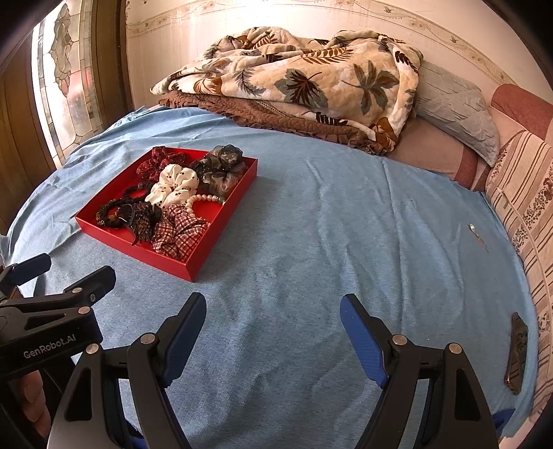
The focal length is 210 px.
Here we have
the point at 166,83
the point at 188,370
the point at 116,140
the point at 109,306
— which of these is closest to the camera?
the point at 188,370

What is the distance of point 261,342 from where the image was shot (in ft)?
0.61

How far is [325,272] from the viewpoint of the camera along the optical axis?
25.1 cm

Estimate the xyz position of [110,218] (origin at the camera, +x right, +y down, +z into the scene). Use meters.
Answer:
(-0.253, -0.031, 0.259)

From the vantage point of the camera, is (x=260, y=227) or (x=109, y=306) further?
(x=260, y=227)

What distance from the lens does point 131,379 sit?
47mm

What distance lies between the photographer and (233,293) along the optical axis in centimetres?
22.1

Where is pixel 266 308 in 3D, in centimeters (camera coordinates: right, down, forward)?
(-0.6, 7.3, 21.3)

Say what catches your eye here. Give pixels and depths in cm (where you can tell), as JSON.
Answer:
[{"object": "folded leaf-print quilt", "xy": [304, 79], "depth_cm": 42.5}, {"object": "small pin", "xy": [473, 230]}, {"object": "red tray", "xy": [114, 238], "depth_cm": 21.5}]

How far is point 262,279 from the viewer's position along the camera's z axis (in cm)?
23.7

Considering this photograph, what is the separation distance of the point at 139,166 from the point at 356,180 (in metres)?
0.43

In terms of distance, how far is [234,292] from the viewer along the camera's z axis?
0.729 feet

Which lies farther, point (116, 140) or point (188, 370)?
point (116, 140)

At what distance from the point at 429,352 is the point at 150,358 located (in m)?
0.11

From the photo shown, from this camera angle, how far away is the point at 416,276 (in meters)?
0.25

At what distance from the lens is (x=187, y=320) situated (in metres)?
0.08

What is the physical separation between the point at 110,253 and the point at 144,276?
0.08 metres

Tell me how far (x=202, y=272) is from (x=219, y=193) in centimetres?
13.1
